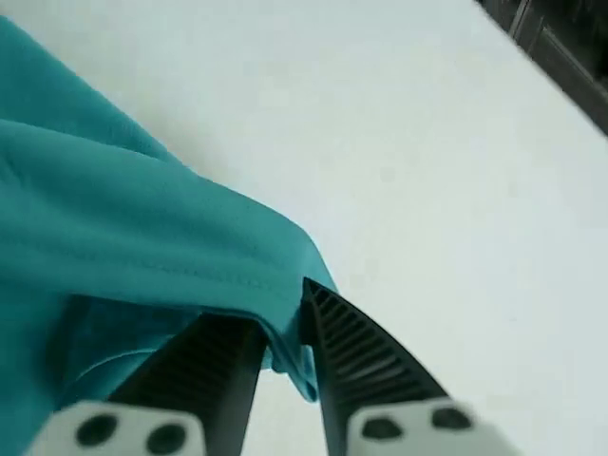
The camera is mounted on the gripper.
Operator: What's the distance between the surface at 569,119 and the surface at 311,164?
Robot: approx. 8.7 in
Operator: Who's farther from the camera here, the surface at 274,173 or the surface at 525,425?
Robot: the surface at 525,425
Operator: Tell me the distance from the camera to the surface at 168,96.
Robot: approx. 7.6 in
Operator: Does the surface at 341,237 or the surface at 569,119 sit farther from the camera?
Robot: the surface at 569,119
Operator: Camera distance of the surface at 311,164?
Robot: approx. 8.7 in
